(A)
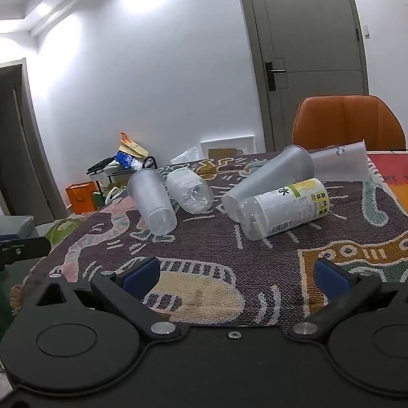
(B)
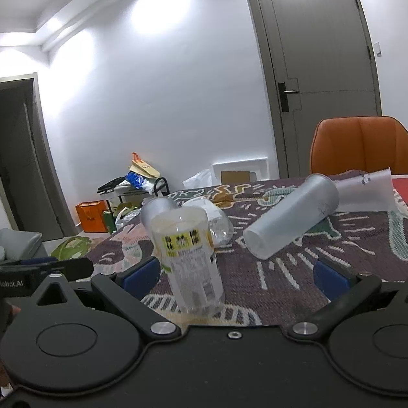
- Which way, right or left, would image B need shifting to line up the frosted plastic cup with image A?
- Left.
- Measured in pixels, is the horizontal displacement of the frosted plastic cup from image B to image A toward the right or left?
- Left.
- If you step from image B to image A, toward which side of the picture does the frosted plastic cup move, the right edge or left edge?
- Left edge.
